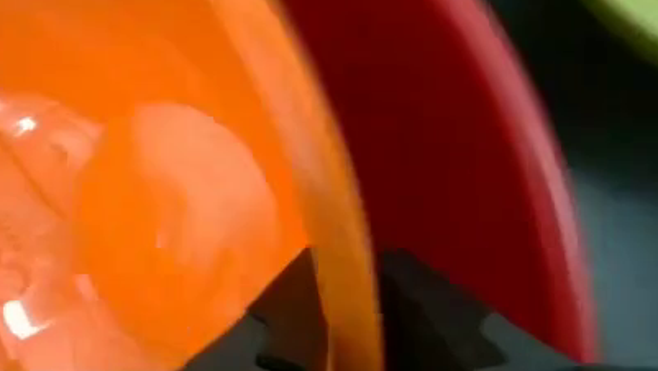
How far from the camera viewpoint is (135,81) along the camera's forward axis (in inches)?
5.16

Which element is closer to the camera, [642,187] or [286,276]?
[286,276]

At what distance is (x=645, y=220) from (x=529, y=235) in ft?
0.37

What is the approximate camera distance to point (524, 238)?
12.2 centimetres

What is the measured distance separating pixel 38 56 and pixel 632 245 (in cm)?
20.9

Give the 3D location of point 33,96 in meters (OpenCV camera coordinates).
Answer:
(-0.080, -0.024, 0.137)

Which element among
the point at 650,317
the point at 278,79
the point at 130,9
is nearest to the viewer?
the point at 278,79

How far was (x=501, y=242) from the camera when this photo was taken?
128 millimetres

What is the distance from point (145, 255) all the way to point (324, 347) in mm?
77

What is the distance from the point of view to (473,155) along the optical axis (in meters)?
0.13

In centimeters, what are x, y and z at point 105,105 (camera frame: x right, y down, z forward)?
(-5.9, -2.1, 13.6)

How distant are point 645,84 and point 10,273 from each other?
23.1cm

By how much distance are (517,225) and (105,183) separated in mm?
103

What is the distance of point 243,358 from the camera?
0.06 meters

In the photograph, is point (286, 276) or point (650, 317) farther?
point (650, 317)

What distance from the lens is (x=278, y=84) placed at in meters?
0.07

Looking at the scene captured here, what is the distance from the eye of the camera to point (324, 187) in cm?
7.1

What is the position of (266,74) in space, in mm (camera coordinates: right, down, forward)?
(-9, -15, 71)

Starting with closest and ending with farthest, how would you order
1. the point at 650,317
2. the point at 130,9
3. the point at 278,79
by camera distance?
the point at 278,79, the point at 130,9, the point at 650,317

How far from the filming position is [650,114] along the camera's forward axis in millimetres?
212

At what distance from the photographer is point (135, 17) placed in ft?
0.39

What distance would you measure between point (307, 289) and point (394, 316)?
1.5 centimetres
